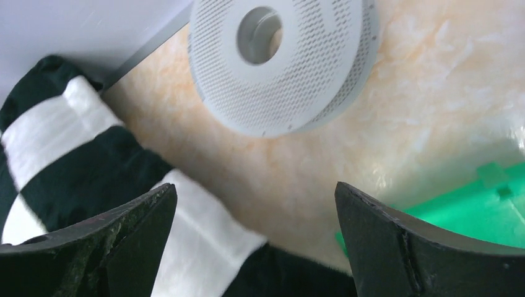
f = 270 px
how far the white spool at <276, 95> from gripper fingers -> about 131 millimeters
